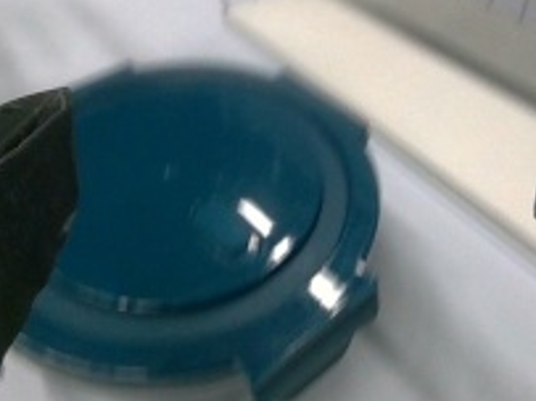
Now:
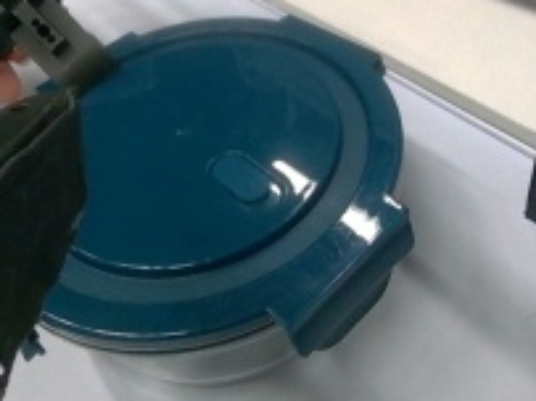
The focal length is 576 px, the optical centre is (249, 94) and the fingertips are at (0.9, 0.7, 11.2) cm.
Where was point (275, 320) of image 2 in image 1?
[240, 369]
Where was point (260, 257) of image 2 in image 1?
[230, 307]
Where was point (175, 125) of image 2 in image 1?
[163, 165]
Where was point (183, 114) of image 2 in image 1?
[171, 156]
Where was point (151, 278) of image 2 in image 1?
[122, 313]
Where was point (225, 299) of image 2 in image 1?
[192, 343]
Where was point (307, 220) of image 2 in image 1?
[280, 276]
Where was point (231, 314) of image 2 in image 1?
[198, 357]
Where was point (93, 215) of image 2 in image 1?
[76, 239]
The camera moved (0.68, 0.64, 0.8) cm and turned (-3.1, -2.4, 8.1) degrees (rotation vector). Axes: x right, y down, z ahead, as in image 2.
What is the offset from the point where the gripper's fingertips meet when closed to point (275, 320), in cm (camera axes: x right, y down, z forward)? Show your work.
Same point in image 1: (240, 369)
Lens distortion: small
Without the rotation = (240, 369) rotated by (3.1, 2.4, -8.1) degrees = (300, 329)
Parallax in x = 300 - 275 = 25 px
Pixels from centre = 300 - 249 = 51 px
Depth = (focal length * move right - pixels from centre * move ahead) / parallax = (576 * 0.68 - 51 * 0.8) / 25 = (391.68 - 40.8) / 25 = 350.88 / 25 = 14.0 cm
Right of the camera = (x - centre x) * depth / focal length = (275 - 249) * 14.0 / 576 = 0.6 cm
Down from the camera = (y - centre y) * depth / focal length = (320 - 94) * 14.0 / 576 = 5.5 cm
From the fingertips = (right, down, depth) - fingertips = (0.6, 5.5, 14.0) - (0.9, 0.7, 11.2) = (-0.3, 4.8, 2.8) cm
If I closed now, would that point be between the fingertips? no
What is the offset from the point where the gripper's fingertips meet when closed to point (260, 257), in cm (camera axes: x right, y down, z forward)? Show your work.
Same point in image 1: (230, 307)
Lens distortion: small
Without the rotation = (230, 307) rotated by (3.1, 2.4, -8.1) degrees = (282, 271)
Parallax in x = 282 - 260 = 22 px
Pixels from centre = 282 - 249 = 33 px
Depth = (focal length * move right - pixels from centre * move ahead) / parallax = (576 * 0.68 - 33 * 0.8) / 22 = (391.68 - 26.4) / 22 = 365.28 / 22 = 16.6 cm
Right of the camera = (x - centre x) * depth / focal length = (260 - 249) * 16.6 / 576 = 0.3 cm
Down from the camera = (y - centre y) * depth / focal length = (257 - 94) * 16.6 / 576 = 4.7 cm
From the fingertips = (right, down, depth) - fingertips = (0.3, 4.7, 16.6) - (0.9, 0.7, 11.2) = (-0.6, 4.0, 5.4) cm
If I closed now, would that point be between the fingertips? no
